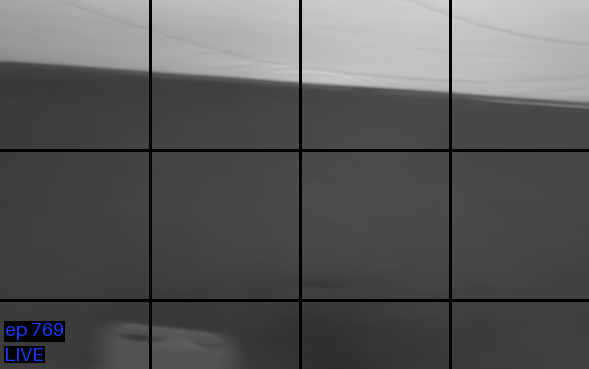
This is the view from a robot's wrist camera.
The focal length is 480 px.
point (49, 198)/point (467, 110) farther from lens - point (467, 110)
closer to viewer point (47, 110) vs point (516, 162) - point (47, 110)
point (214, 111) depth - 0.396m
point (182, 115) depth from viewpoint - 0.389m
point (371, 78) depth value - 0.439m
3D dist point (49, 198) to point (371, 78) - 0.281m
